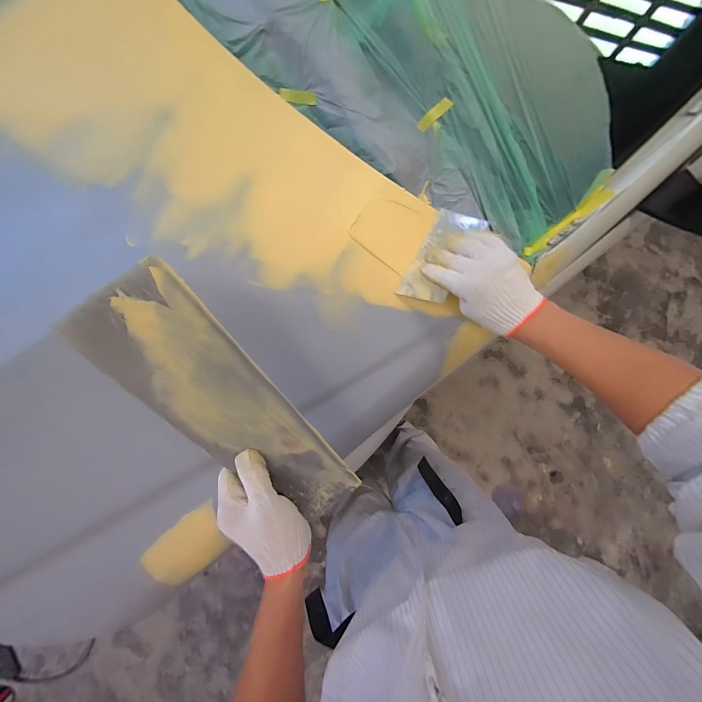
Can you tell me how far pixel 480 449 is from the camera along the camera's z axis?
1.41 meters

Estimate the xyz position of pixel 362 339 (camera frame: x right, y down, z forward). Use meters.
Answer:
(0.018, -0.017, 0.470)

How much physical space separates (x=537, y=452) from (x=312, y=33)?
1.61m

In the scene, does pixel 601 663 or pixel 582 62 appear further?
pixel 582 62

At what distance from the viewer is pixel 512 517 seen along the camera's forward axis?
140.4 cm

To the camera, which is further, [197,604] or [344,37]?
[197,604]

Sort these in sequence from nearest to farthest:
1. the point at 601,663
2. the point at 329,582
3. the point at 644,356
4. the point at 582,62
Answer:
1. the point at 601,663
2. the point at 644,356
3. the point at 582,62
4. the point at 329,582

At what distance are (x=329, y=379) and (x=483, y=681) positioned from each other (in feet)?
1.12

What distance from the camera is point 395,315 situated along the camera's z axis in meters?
0.47

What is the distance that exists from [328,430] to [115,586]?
5.357 ft

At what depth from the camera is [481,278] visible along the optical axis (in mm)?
370

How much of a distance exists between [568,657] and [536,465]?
4.724 feet

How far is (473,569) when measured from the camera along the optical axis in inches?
10.49

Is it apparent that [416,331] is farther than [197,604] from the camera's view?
No

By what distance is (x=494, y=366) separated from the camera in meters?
1.39

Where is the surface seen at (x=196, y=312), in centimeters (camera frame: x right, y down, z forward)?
(-13.1, -3.3, 26.1)

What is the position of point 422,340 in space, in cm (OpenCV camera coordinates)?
(10.9, -1.6, 47.2)

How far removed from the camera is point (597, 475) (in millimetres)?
1383

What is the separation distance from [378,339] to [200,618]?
1721 millimetres

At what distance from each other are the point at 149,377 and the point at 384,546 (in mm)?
499

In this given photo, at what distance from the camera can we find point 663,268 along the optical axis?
137.4cm

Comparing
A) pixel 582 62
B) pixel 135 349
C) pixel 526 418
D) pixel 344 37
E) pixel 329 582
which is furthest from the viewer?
pixel 526 418

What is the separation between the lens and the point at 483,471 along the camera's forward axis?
55.58 inches
